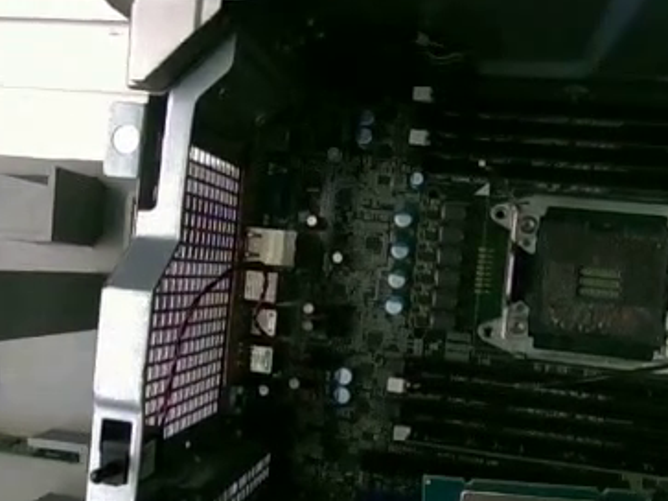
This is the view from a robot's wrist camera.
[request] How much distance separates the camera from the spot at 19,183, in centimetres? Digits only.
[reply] 34.1
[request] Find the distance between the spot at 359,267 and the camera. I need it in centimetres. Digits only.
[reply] 30.8
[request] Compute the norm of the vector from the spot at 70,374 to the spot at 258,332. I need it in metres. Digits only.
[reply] 0.101
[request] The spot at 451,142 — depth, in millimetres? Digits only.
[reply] 300
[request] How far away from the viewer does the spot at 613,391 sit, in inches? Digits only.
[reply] 11.2
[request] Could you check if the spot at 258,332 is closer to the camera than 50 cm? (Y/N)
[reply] Y
